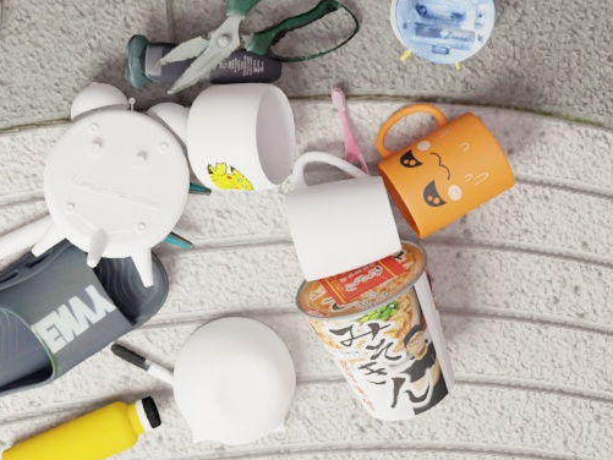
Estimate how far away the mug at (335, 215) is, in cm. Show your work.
Edges: (311, 151), (347, 271)
Actual size: about 11.3 cm
Size in the image = sqrt((347 - 311)^2 + (271 - 151)^2) = 125 px
Focal length: about 1120 px
Depth = focal length * actual size / size in the image = 1120 * 11.3 / 125 = 101.2 cm
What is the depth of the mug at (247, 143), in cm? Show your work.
Edges: (185, 137), (296, 137)
Actual size: about 9.7 cm
Size in the image = 296 - 185 = 111 px
Depth = focal length * actual size / size in the image = 1120 * 9.7 / 111 = 97.9 cm
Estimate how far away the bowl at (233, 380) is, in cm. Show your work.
Edges: (233, 316), (233, 445)
Actual size: about 11.7 cm
Size in the image = 445 - 316 = 129 px
Depth = focal length * actual size / size in the image = 1120 * 11.7 / 129 = 101.6 cm
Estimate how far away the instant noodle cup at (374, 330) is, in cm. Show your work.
Edges: (356, 268), (414, 415)
Actual size: about 14.1 cm
Size in the image = sqrt((414 - 356)^2 + (415 - 268)^2) = 158 px
Depth = focal length * actual size / size in the image = 1120 * 14.1 / 158 = 99.9 cm
